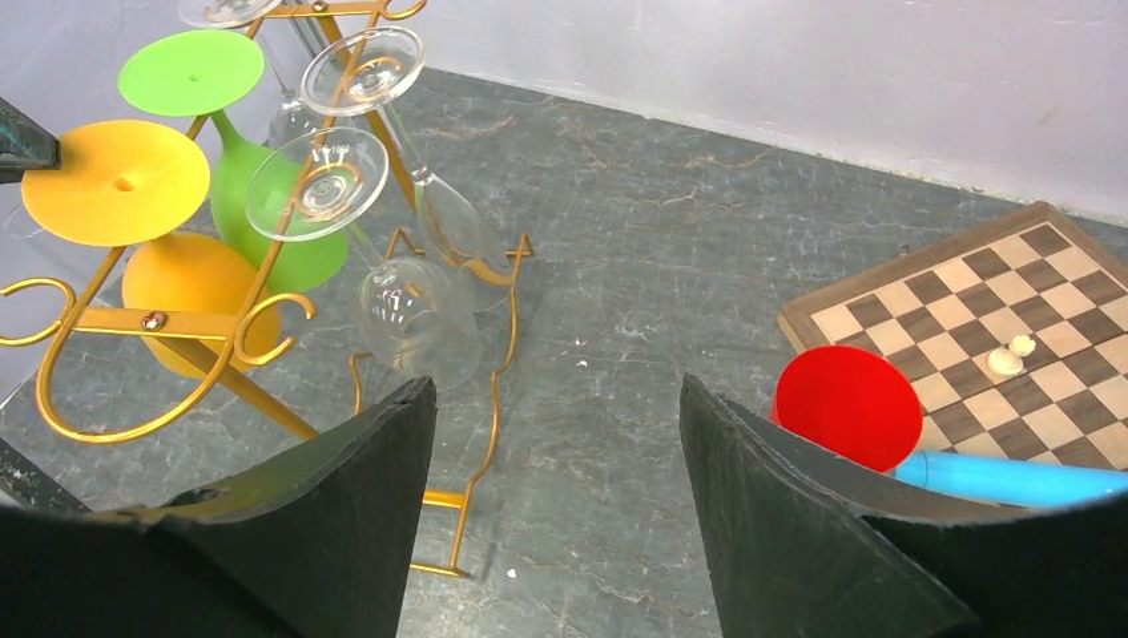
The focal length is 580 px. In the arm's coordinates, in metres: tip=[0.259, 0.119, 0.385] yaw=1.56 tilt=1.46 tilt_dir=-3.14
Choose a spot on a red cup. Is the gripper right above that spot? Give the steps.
Red cup: at (847, 404)
Going straight down, the gripper lands at: (632, 594)
Offset right in the image: about 0.155 m
Offset up in the image: about 0.092 m
Image right, in the arm's axes = (cos(yaw), sin(yaw)) = (cos(1.56), sin(1.56)) = (0.011, 1.000)
Image up, in the arm's axes = (-sin(yaw), cos(yaw)) = (-1.000, 0.011)
Move = offset right * image right + offset up * image up = 0.155 * (0.011, 1.000) + 0.092 * (-1.000, 0.011) = (-0.090, 0.156) m
New position = tip + move = (0.259, 0.119) + (-0.090, 0.156) = (0.169, 0.275) m
Length of the move = sqrt((-0.090)^2 + 0.156^2) = 0.180 m
Lined up (within 0.02 m)? 0.180 >= 0.02, so no
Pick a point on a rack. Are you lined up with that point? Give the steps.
Rack: at (181, 331)
Going straight down, the gripper lands at: (632, 594)
Offset right in the image: about -0.166 m
Offset up in the image: about 0.059 m
Image right, in the arm's axes = (cos(yaw), sin(yaw)) = (cos(1.56), sin(1.56)) = (0.011, 1.000)
Image up, in the arm's axes = (-sin(yaw), cos(yaw)) = (-1.000, 0.011)
Move = offset right * image right + offset up * image up = -0.166 * (0.011, 1.000) + 0.059 * (-1.000, 0.011) = (-0.061, -0.165) m
New position = tip + move = (0.259, 0.119) + (-0.061, -0.165) = (0.198, -0.046) m
Length of the move = sqrt((-0.061)^2 + (-0.165)^2) = 0.176 m
Lined up (within 0.02 m)? 0.176 >= 0.02, so no
